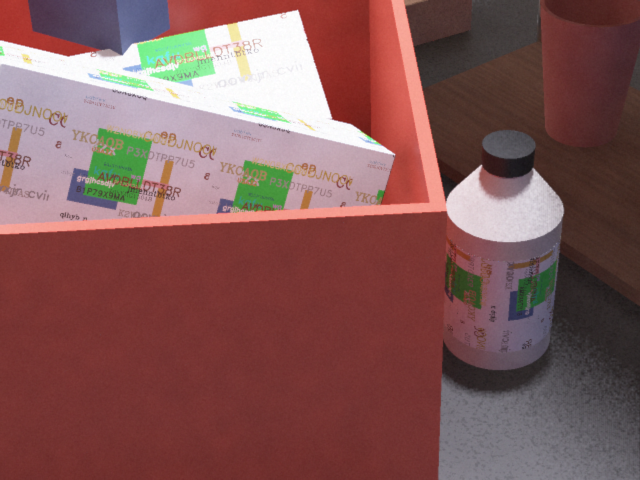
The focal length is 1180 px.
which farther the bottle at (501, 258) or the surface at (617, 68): the surface at (617, 68)
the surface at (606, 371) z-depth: 28.7 inches
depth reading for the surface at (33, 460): 22.7 inches
